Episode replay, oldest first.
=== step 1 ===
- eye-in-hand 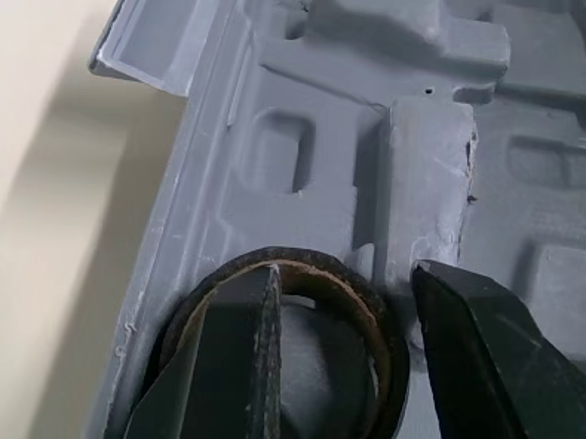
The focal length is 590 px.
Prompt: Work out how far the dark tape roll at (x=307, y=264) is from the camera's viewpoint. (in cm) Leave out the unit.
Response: 10.2

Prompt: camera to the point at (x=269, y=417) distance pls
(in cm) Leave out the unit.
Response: 7.1

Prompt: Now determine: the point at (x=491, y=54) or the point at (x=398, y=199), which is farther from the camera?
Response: point at (x=491, y=54)

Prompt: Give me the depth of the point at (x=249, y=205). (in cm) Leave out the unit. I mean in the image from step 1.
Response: 11.4

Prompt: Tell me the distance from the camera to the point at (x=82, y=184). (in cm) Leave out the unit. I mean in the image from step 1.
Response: 12.7

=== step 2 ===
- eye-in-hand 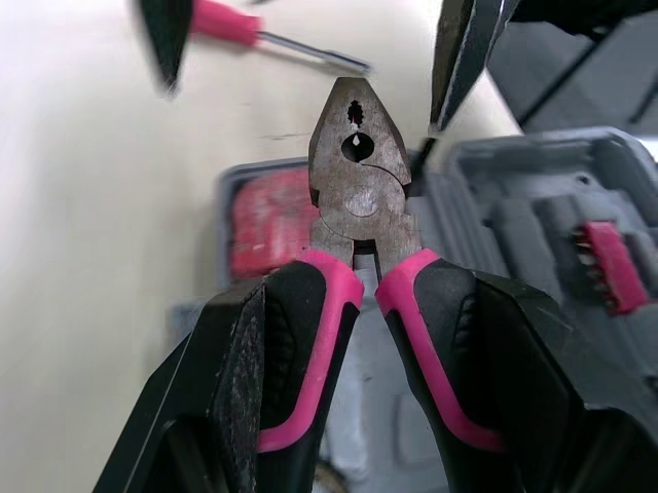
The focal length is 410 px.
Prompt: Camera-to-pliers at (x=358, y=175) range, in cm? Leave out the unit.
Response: 9.8

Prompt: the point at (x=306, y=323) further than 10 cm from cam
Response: no

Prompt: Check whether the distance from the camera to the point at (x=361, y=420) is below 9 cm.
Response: no

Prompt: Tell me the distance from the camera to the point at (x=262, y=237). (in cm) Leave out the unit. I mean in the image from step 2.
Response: 19.9

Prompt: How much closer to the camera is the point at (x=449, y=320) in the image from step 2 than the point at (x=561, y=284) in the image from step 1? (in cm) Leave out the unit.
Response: 3.9

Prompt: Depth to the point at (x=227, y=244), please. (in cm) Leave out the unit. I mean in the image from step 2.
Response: 20.0

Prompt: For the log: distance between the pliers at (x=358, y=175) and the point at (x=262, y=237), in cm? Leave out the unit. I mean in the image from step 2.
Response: 10.9

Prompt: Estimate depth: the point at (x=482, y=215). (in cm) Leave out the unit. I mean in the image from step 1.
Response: 12.5

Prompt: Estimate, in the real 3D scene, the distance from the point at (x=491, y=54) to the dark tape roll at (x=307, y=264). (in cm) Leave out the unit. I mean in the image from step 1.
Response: 7.4

